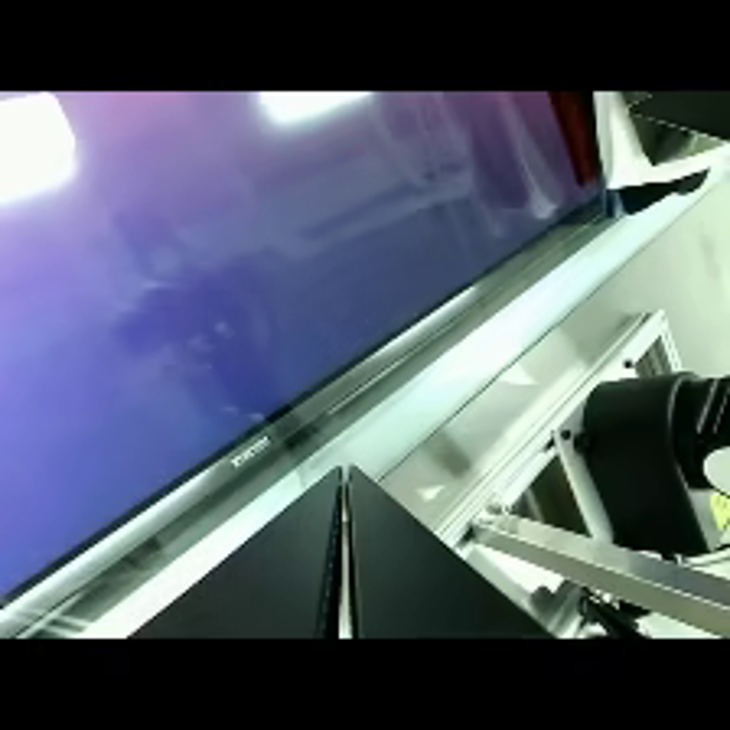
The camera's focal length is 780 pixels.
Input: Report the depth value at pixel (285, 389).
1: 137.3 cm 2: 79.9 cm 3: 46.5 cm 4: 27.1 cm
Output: 3
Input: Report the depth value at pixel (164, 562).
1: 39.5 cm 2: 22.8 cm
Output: 1
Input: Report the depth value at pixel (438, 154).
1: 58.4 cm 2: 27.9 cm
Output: 1
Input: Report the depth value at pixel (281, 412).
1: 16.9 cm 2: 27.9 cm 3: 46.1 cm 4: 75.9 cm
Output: 3
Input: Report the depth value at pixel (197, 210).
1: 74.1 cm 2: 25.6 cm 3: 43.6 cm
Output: 3
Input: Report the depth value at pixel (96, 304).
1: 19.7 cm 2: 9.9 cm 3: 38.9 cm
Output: 3
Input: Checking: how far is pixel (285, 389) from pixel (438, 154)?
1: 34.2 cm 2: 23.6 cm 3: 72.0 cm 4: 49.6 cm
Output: 2
